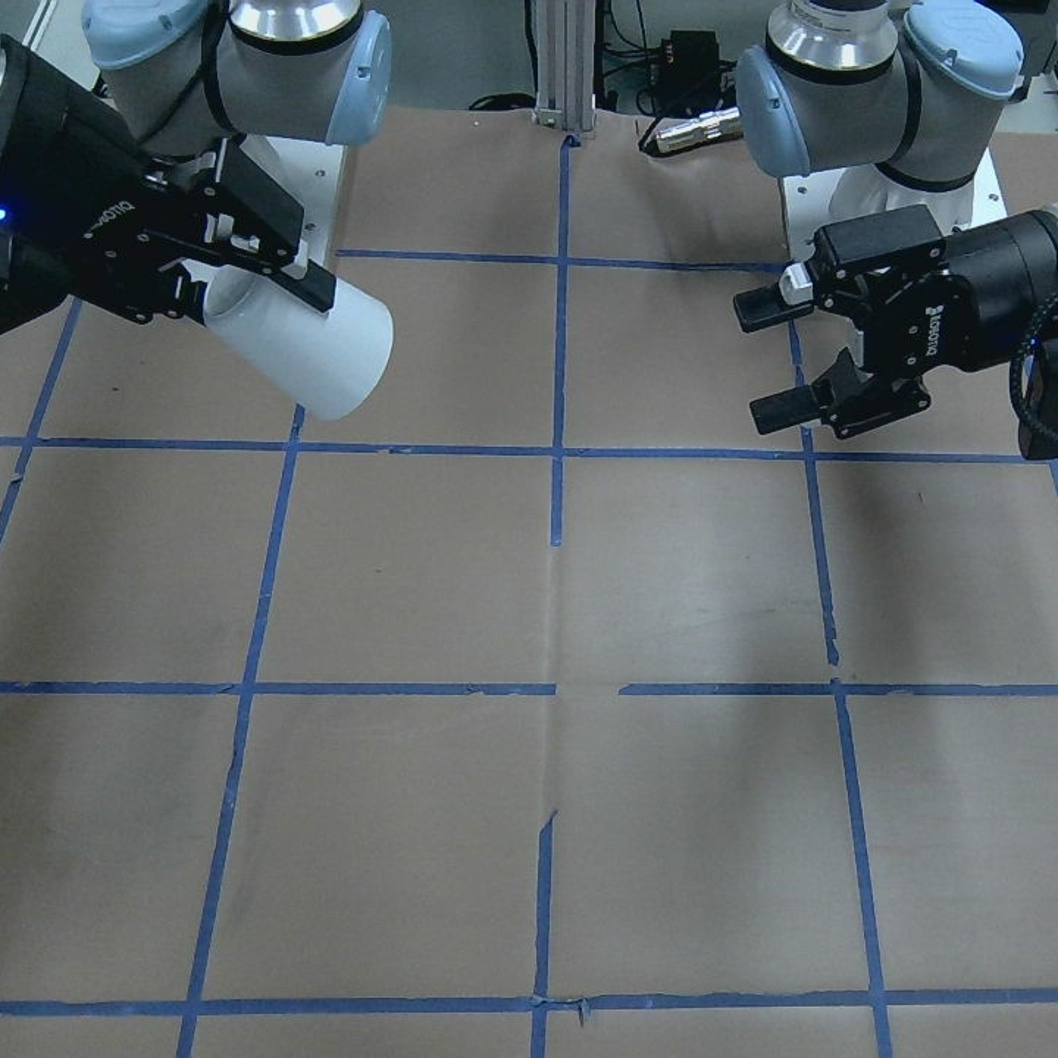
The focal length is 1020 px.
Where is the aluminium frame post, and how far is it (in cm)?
(563, 30), 109.3 cm
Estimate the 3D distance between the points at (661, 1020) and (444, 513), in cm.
46.1
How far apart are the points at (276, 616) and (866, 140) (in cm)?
67.9
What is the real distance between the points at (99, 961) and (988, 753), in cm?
69.3
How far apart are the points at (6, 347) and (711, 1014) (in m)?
0.887
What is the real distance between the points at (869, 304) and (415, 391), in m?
0.581
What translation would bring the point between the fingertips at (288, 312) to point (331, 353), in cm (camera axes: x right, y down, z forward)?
2.7, 2.5, -1.0
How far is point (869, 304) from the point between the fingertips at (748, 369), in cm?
7.7
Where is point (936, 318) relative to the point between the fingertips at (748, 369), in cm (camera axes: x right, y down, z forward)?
9.9, -2.5, -1.6
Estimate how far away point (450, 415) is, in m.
0.986
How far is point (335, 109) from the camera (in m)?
0.920
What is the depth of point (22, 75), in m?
0.422
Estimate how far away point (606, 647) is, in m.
0.871
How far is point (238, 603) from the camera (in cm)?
87.5
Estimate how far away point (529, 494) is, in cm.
94.3
